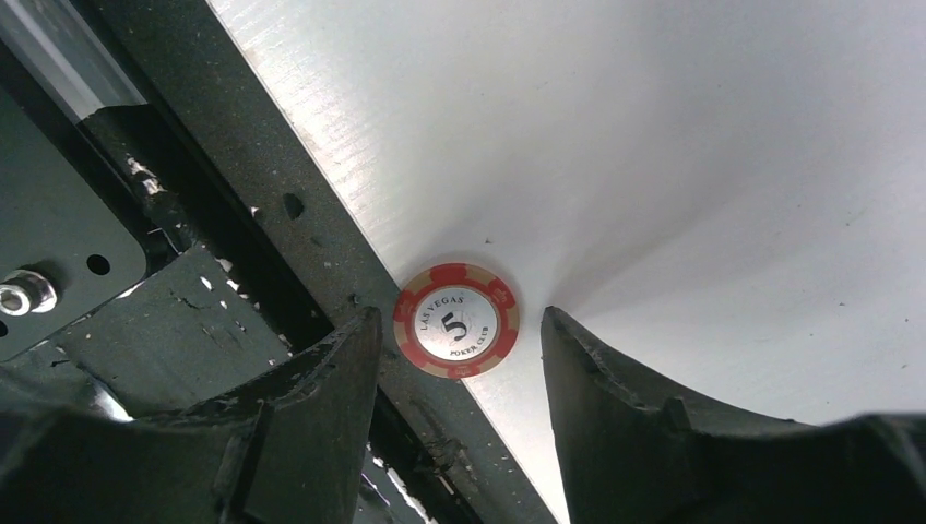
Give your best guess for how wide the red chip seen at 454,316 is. From the image, the width of the red chip seen at 454,316 is estimated at 40mm.
